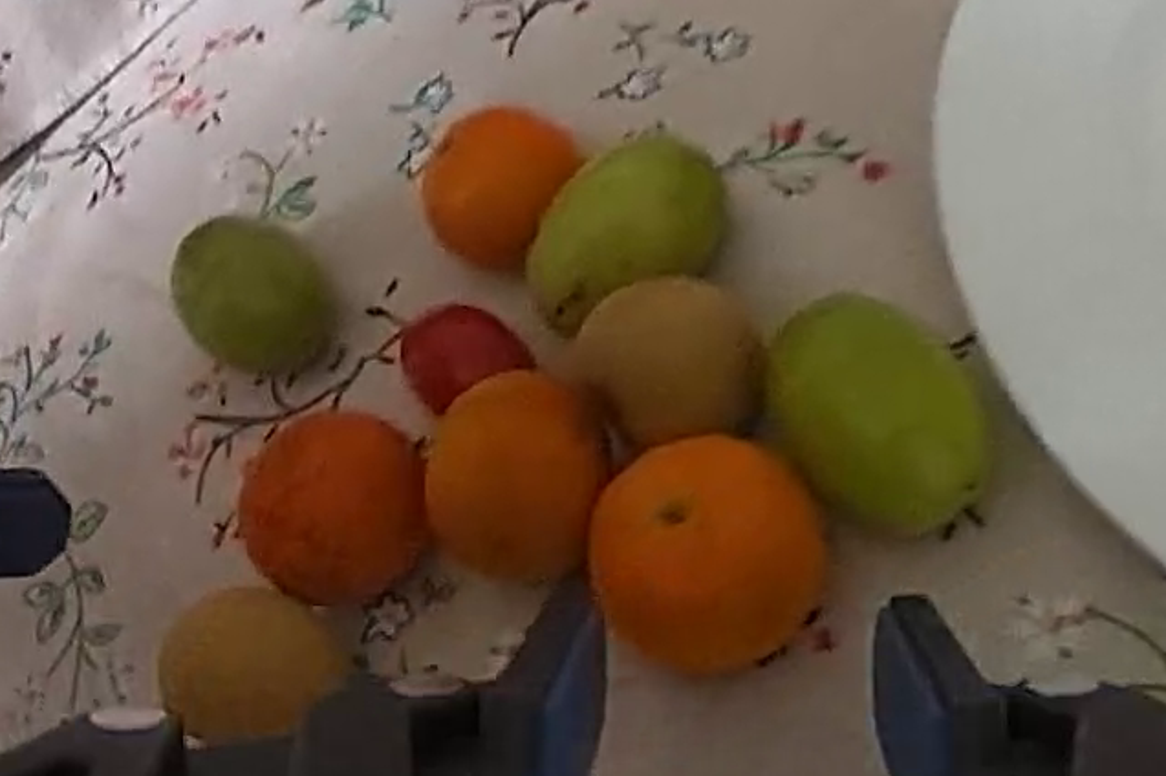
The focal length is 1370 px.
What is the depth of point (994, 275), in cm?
19.9
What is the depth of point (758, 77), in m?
0.256
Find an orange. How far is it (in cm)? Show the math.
Pixel: (709, 540)
Opposite edges: (708, 436), (708, 674)
Size in pixels = 674 - 436 = 238 px
Actual size: about 3.2 cm
Depth = focal length * actual size / size in pixels = 1370 * 3.2 / 238 = 18.4 cm
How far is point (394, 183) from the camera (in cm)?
26.7
